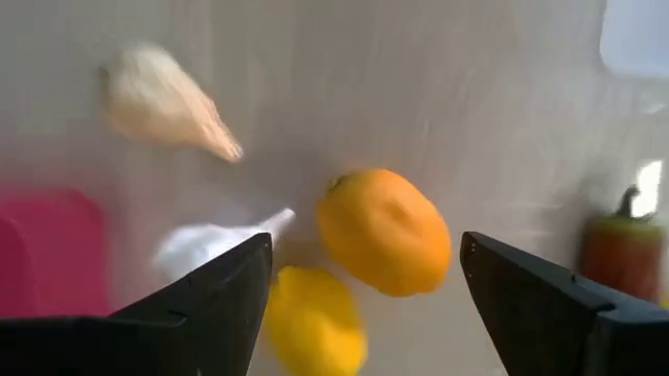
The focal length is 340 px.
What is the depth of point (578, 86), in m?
0.221
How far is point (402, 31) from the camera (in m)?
0.195
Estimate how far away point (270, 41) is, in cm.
18.2
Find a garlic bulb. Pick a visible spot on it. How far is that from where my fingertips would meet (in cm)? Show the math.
Where the fingertips would meet: at (373, 246), depth ≈ 10.9 cm
Garlic bulb: at (161, 110), depth ≈ 14.9 cm
Forward = object depth - fingertip depth = 14.9 - 10.9 = 4.0 cm
Right of the fingertips ≈ -9.0 cm
Down from the fingertips ≈ -5.3 cm
Straight-line distance = √(forward² + right² + down²) = √(4.0² + (-9.0)² + (-5.3)²) = 11.2 cm
